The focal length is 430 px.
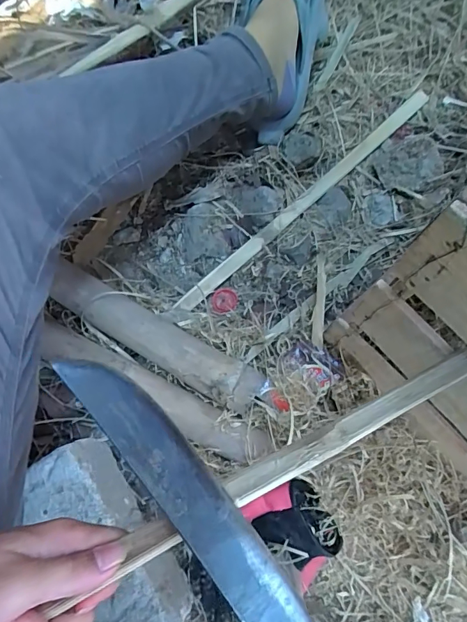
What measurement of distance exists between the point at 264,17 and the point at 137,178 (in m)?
0.320

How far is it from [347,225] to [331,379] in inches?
8.99

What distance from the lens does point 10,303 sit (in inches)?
12.57

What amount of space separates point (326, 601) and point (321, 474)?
0.463ft

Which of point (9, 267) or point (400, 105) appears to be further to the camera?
point (400, 105)

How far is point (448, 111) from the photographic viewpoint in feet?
2.159

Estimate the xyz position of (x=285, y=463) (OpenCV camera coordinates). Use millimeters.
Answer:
(34, 98, 277)

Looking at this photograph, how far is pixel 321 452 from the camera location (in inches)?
11.06

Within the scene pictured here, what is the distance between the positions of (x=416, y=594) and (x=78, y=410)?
1.362ft

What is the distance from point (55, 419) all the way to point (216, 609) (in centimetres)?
27.0

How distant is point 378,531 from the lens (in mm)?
455

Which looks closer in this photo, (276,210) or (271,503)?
(271,503)

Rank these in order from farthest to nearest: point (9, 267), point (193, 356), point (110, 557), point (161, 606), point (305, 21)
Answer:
point (305, 21) > point (193, 356) > point (161, 606) > point (9, 267) > point (110, 557)

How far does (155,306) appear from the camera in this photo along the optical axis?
1.836 ft

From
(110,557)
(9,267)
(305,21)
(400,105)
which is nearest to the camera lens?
(110,557)

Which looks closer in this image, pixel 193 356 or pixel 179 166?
pixel 193 356

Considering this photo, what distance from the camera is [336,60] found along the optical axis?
2.117ft

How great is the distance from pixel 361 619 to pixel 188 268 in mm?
461

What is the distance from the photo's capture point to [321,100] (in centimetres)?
64.2

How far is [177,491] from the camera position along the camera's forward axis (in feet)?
0.819

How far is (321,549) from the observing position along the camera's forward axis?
0.443m

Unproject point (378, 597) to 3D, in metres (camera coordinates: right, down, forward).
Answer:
(0.153, 0.304, 0.457)

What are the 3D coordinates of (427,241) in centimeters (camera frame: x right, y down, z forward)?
(11.5, -4.1, 25.9)
